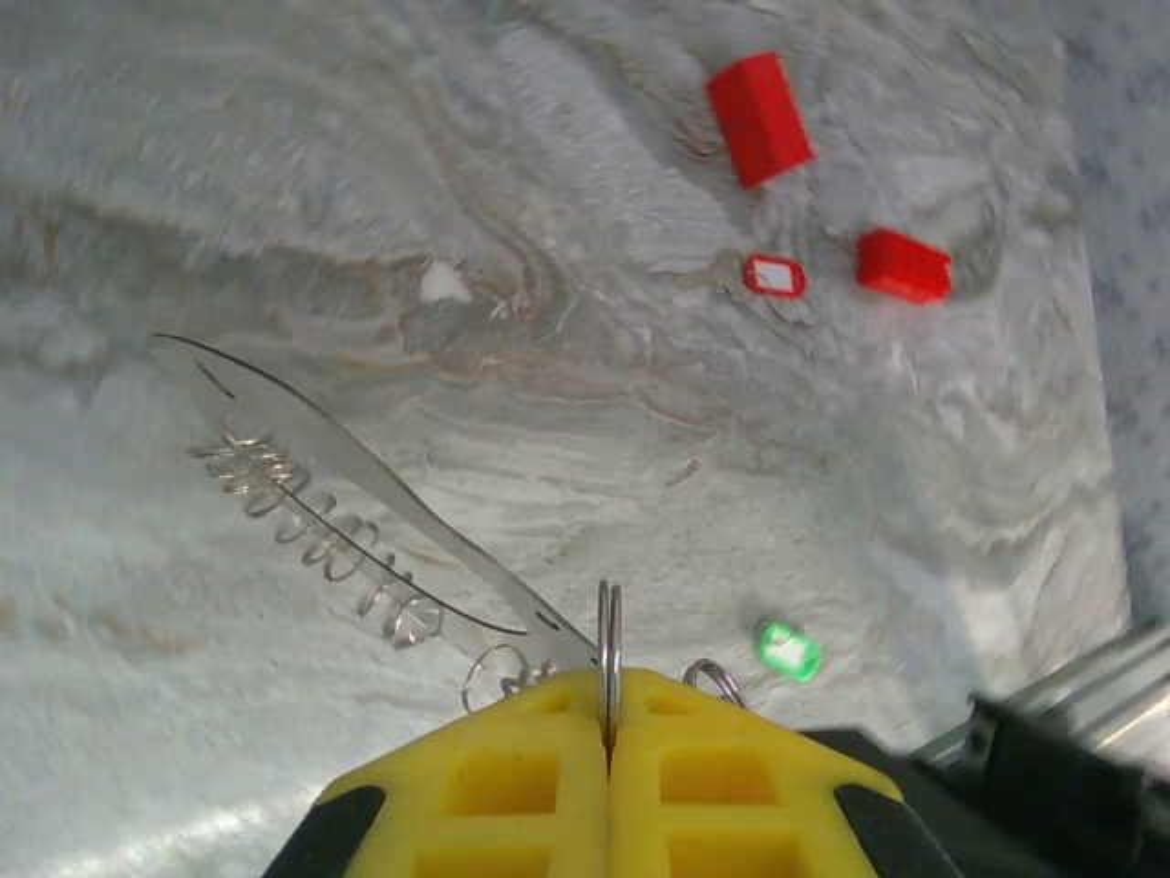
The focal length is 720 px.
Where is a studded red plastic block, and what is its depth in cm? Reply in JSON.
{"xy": [757, 114], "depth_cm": 36.7}
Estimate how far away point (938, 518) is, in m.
0.471
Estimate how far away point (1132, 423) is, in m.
0.640
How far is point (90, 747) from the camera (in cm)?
22.7
